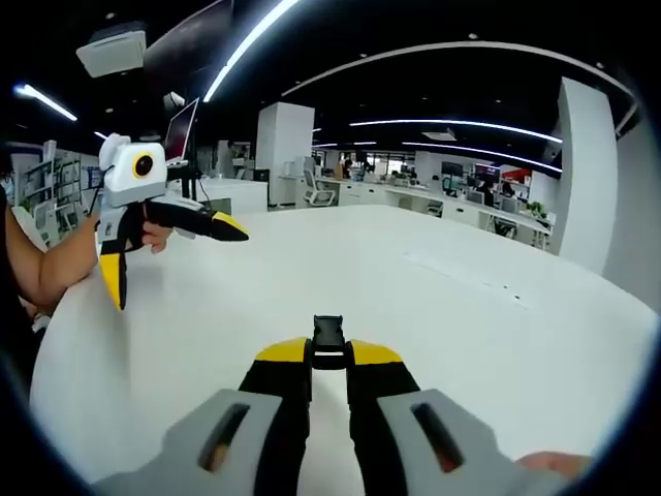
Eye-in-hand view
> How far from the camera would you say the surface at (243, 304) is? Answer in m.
0.23
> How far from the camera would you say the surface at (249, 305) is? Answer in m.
0.23
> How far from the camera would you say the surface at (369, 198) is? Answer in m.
2.83
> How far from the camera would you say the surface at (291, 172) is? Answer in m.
4.37
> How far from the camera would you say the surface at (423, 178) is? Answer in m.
4.67
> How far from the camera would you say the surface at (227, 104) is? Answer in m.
4.03
